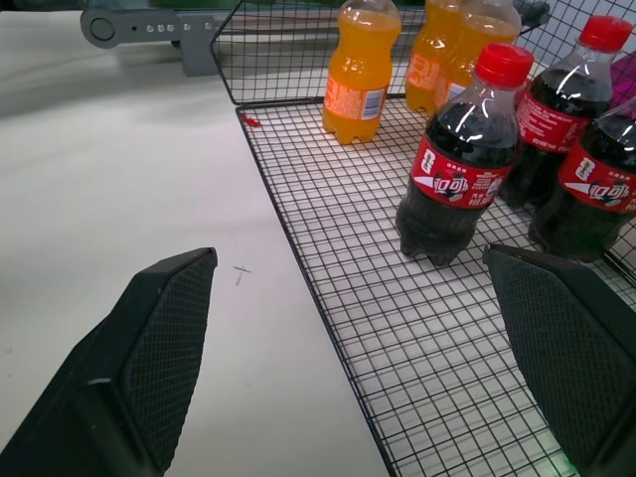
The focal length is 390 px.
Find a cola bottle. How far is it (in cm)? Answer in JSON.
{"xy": [467, 149], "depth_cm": 24.6}
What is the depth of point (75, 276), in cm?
26.6
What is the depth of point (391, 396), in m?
0.235
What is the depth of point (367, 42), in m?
0.344
